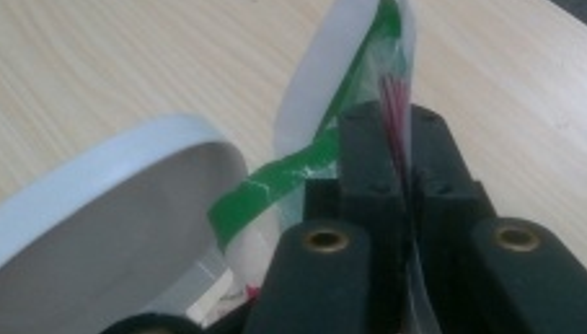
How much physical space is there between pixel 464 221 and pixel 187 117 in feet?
0.244

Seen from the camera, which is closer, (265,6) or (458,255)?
(458,255)

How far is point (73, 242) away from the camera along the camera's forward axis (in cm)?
12.4

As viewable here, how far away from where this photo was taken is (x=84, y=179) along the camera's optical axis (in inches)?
4.51

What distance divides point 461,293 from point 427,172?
0.065ft

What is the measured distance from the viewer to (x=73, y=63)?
0.361 m

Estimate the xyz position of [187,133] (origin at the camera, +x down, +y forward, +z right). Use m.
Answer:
(-0.008, 0.127, -0.023)

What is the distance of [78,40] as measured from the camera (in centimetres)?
37.1

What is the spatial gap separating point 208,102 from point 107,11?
10.6 cm

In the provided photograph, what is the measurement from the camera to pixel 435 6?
424 mm

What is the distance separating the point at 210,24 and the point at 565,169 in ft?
0.840

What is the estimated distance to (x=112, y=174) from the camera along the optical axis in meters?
0.116

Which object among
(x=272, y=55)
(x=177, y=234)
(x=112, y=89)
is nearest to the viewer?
(x=177, y=234)

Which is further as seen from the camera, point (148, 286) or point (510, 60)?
point (510, 60)

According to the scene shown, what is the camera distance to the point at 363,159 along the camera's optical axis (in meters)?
0.089

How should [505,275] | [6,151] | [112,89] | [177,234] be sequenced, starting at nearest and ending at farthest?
[505,275] → [177,234] → [6,151] → [112,89]

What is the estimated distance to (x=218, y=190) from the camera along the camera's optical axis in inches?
6.17

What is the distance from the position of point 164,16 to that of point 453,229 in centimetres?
35.1

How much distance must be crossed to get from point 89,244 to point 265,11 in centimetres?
30.2

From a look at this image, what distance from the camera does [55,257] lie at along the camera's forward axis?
0.123m

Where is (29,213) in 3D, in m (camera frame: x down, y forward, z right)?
(0.008, 0.111, -0.050)

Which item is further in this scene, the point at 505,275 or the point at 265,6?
the point at 265,6

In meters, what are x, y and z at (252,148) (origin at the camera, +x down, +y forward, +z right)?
(-0.011, 0.339, -0.024)
